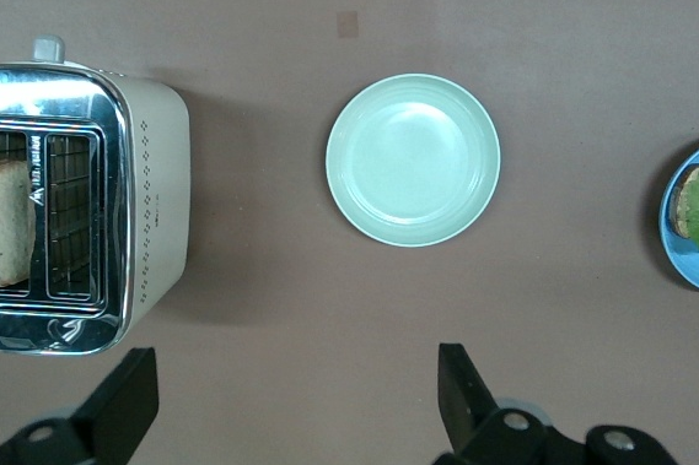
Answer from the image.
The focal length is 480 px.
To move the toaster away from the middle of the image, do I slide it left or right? left
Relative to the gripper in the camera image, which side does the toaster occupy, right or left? left
